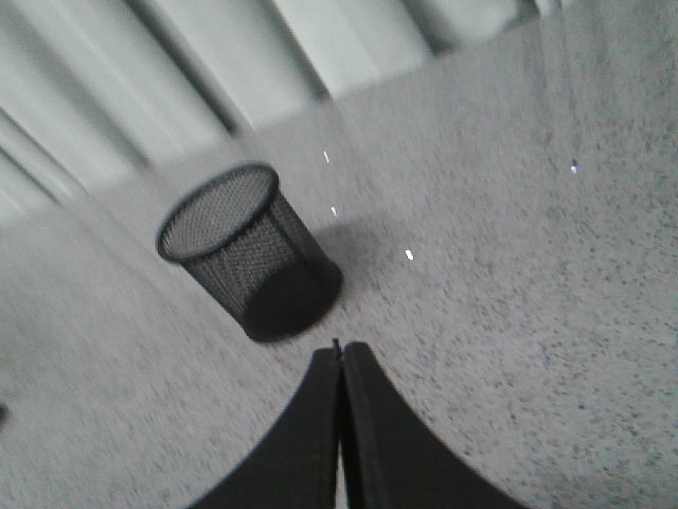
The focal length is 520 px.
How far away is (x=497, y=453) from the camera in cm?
23.8

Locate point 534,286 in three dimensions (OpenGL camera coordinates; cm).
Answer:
(10.7, -2.4, -29.1)

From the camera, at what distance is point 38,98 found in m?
0.697

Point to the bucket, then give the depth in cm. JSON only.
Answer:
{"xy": [249, 256], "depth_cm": 30.9}

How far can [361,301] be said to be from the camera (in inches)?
13.69

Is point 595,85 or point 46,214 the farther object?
point 46,214

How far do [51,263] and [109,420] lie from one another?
1.140 ft

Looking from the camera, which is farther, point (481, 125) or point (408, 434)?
point (481, 125)

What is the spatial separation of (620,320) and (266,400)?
20.5 centimetres

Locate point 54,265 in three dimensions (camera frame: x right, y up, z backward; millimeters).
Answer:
(-353, -27, -640)

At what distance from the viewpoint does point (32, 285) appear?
62.9cm

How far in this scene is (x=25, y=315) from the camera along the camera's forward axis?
0.577 meters

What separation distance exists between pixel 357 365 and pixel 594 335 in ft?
0.647

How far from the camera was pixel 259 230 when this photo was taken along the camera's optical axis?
0.304 metres

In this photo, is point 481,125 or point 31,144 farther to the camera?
point 31,144

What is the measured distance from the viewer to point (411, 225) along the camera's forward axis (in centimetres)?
38.1

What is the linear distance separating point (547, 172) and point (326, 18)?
0.333m

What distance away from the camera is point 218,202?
0.365 m
